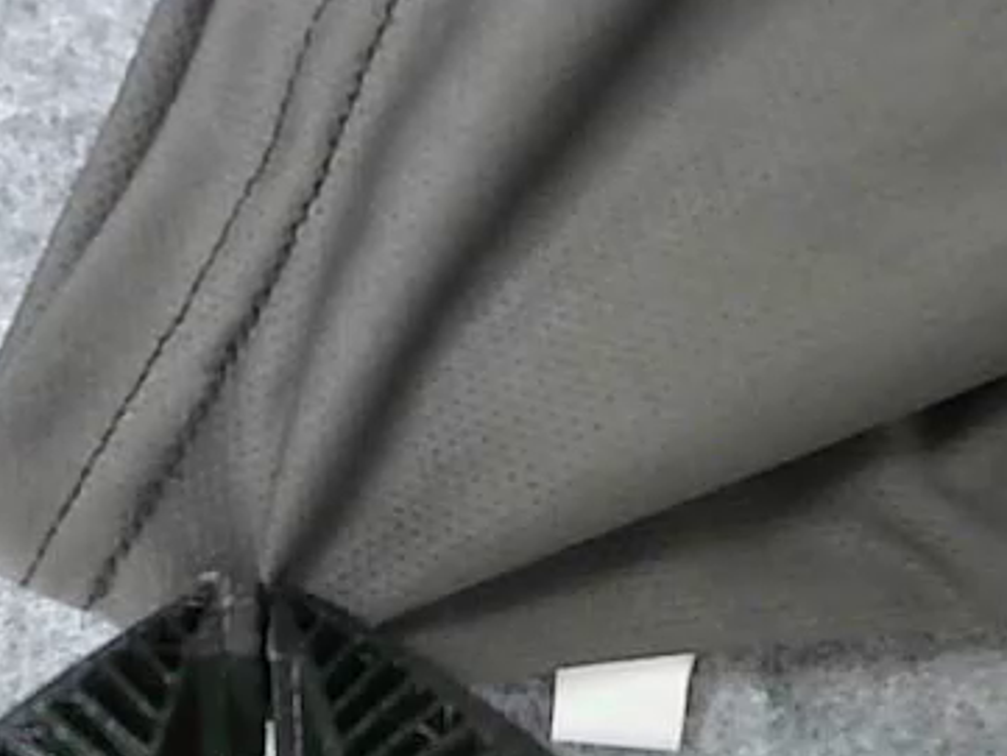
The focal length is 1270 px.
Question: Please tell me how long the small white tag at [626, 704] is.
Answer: 1.5 centimeters

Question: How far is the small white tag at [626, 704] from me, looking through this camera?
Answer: 13.8 centimeters

